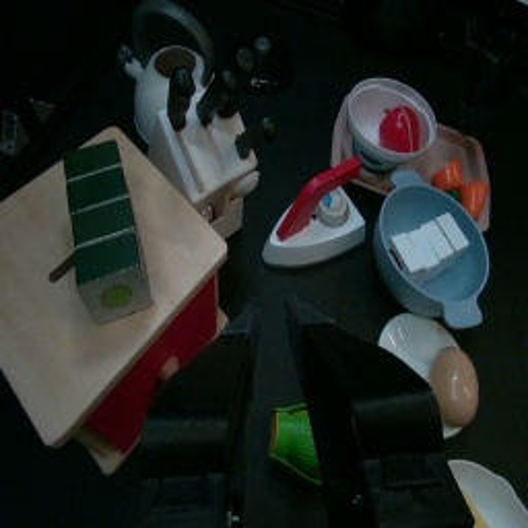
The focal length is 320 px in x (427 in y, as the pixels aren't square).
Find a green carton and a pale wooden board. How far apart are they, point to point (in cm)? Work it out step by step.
Green carton: pixel (100, 227), depth ≈ 20.2 cm
Pale wooden board: pixel (50, 347), depth ≈ 21.0 cm
Offset across the image ≈ 6.9 cm
Depth offset = 21.0 - 20.2 = 0.8 cm
Total distance = sqrt(offset across the image^2 + depth offset^2) = sqrt(6.9^2 + 0.8^2) = 6.9 cm
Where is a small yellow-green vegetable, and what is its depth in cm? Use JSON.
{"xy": [295, 432], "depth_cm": 26.3}
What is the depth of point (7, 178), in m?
0.423
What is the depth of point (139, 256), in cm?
19.6
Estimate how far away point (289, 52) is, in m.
0.545
